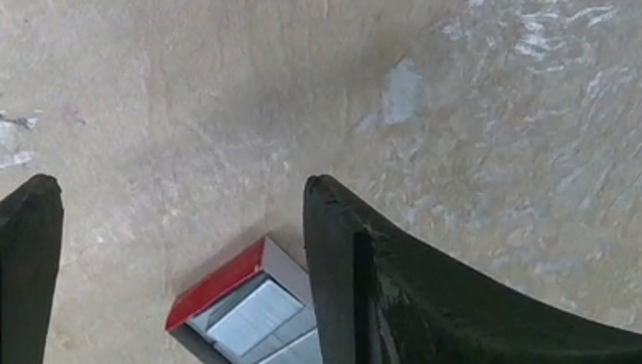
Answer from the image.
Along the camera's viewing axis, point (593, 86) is 16.8 centimeters out.
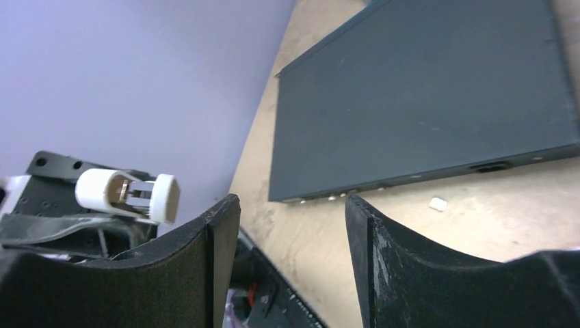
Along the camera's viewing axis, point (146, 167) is 72.1 centimeters out.
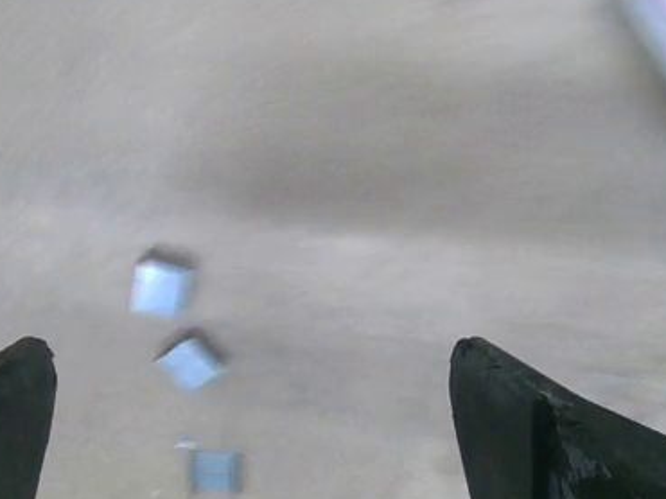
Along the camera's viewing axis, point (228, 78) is 17.9 centimeters out.
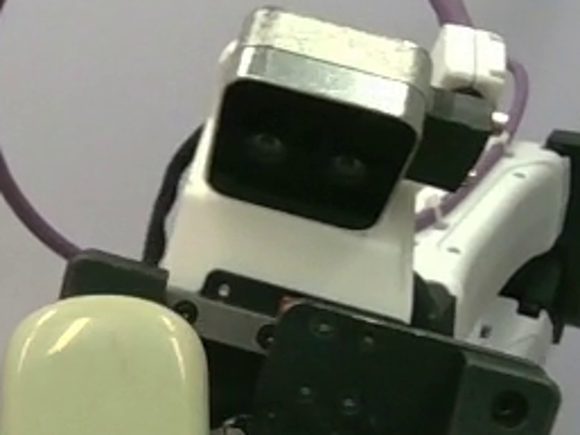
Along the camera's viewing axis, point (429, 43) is 73.9 centimeters out.
